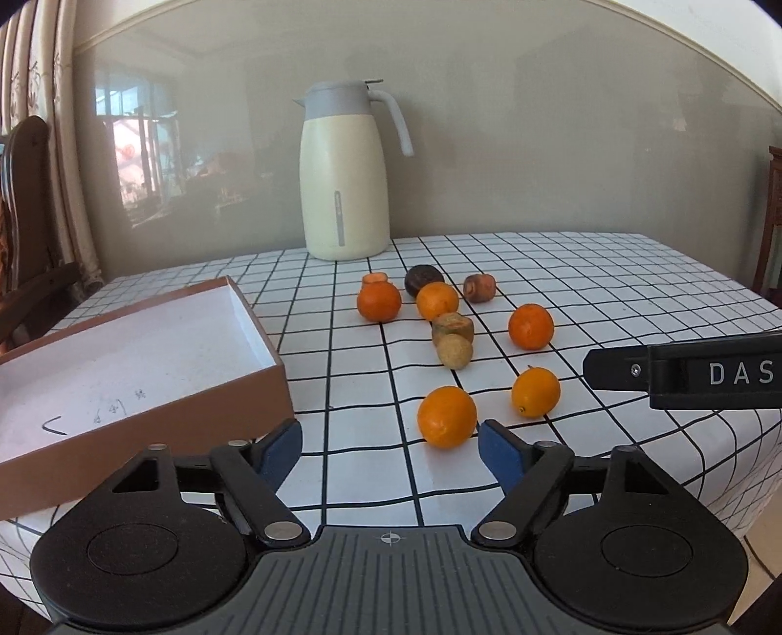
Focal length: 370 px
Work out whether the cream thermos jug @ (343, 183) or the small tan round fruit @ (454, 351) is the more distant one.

The cream thermos jug is further.

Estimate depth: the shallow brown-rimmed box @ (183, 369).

I'd say 28.0cm.

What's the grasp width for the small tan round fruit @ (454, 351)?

Approximately 2.6cm.

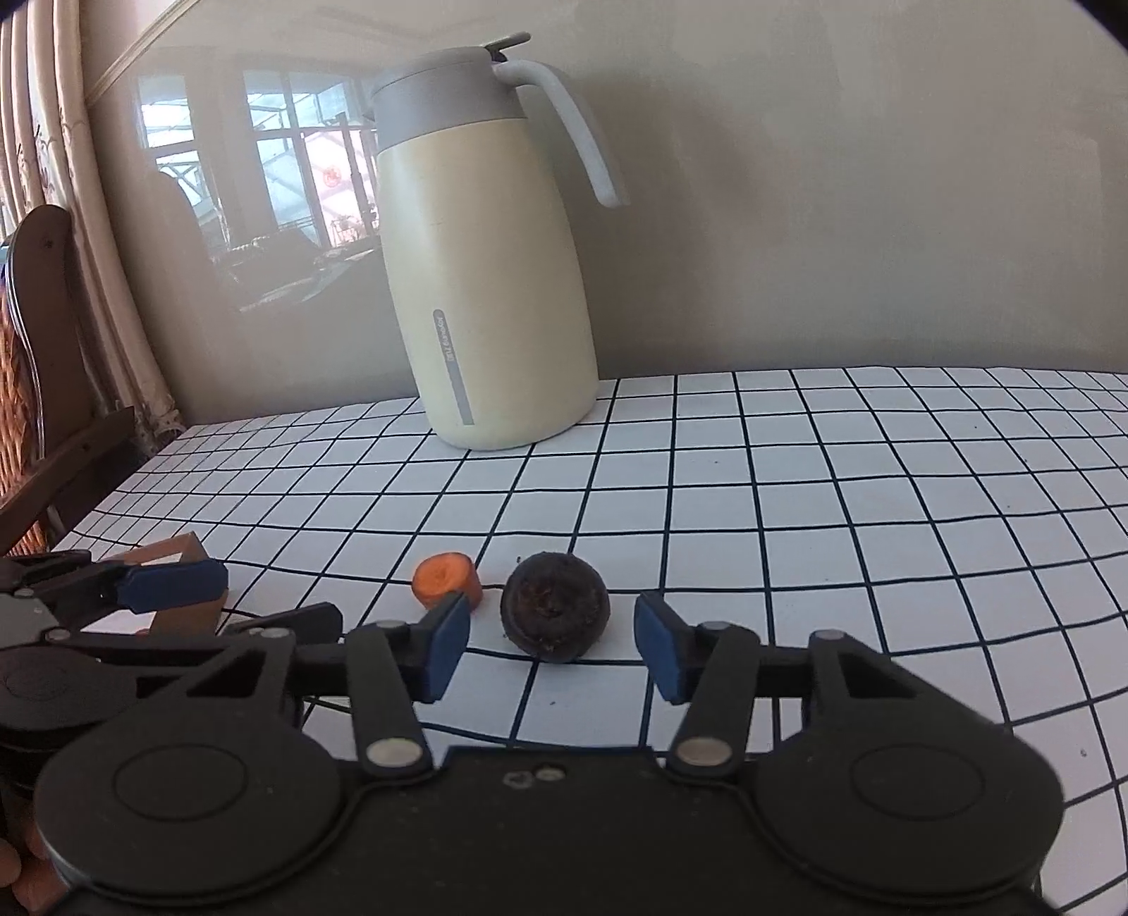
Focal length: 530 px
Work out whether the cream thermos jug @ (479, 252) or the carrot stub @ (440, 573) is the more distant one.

The cream thermos jug is further.

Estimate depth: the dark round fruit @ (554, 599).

I'd say 19.5cm.

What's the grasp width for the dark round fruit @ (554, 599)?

Approximately 4.2cm.

